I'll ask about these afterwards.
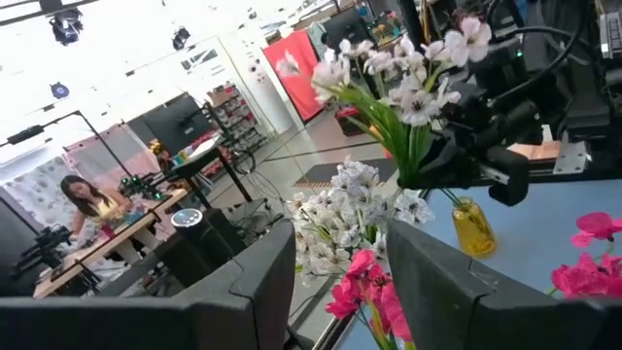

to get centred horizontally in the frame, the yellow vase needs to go left.
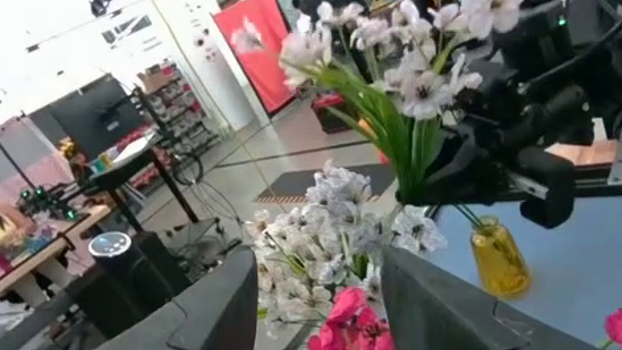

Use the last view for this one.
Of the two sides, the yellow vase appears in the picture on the right.
